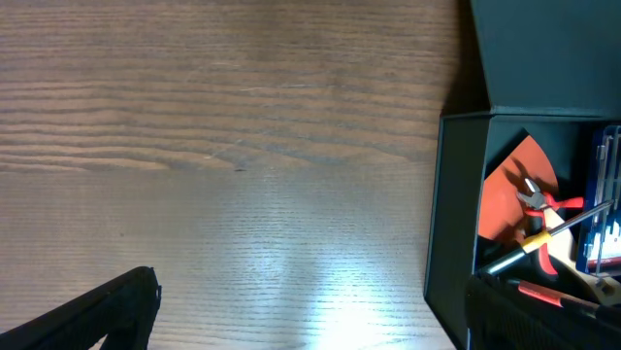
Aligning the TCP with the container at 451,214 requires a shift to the right.
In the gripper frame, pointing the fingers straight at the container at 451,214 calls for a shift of 115 millimeters right and 72 millimeters down.
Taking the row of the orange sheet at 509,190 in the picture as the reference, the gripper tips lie below it.
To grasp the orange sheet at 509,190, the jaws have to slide right.
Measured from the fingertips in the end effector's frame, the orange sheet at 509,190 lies 178 millimeters right, 64 millimeters down and 178 millimeters forward.
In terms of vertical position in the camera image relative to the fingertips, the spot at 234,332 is further down.
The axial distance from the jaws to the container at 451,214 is 150 millimeters.
